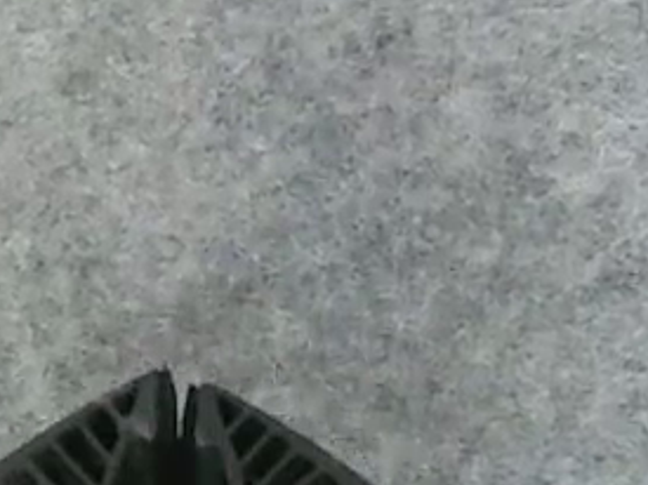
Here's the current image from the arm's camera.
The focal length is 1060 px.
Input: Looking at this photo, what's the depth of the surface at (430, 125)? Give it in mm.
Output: 193 mm
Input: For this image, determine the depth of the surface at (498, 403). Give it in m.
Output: 0.173 m
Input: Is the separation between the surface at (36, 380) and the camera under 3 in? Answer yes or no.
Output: no
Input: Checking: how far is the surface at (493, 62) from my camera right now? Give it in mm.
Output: 198 mm
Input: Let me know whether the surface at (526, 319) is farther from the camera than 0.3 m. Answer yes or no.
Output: no
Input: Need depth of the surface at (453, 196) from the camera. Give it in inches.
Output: 7.4 in
